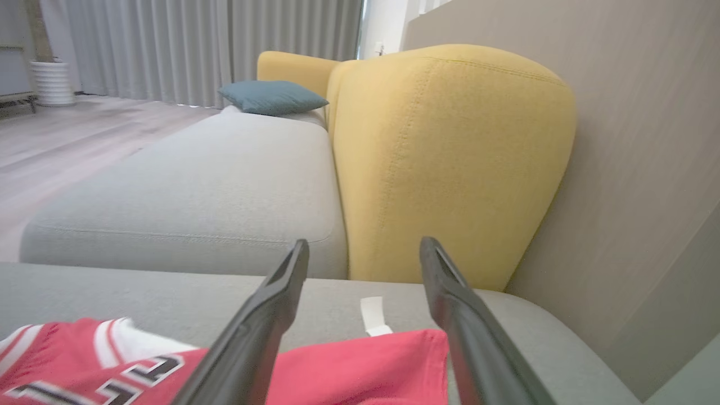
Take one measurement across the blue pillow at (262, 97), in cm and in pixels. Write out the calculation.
Actual size ~ 54.3 cm
Opposite edges: (225, 97), (324, 99)
Size in the image = sqrt((324 - 225)**2 + (99 - 97)**2) = 99 px
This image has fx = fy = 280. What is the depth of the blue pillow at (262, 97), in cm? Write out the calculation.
Depth = focal length * actual size / size in the image = 280 * 54.3 / 99 = 153.6 cm
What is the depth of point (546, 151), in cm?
39.7
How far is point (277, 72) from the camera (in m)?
2.384
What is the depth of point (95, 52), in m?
2.808
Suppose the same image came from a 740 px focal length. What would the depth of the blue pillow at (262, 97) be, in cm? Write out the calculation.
Depth = focal length * actual size / size in the image = 740 * 54.3 / 99 = 405.9 cm
